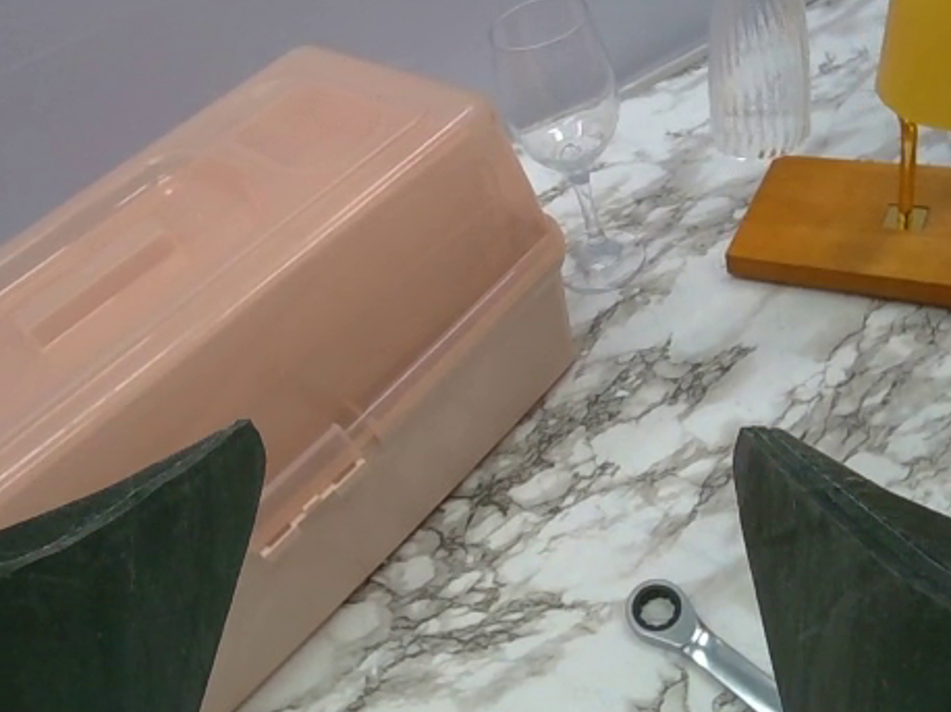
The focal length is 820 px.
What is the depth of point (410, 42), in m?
0.681
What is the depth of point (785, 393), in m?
0.503
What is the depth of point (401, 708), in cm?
43.3
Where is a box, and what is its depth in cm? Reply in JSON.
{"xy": [327, 264], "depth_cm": 38.4}
